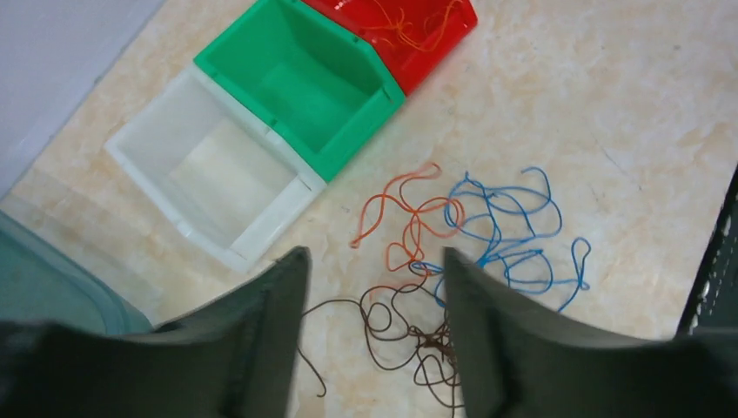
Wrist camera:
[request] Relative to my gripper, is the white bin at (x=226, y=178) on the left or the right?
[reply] left
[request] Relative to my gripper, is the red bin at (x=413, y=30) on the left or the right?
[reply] right
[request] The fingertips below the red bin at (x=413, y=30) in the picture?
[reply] yes
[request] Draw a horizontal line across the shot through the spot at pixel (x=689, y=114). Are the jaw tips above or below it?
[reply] below
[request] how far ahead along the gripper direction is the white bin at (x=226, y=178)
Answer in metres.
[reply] around 0.215 metres
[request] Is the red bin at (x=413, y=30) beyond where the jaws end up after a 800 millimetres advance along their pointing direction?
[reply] no
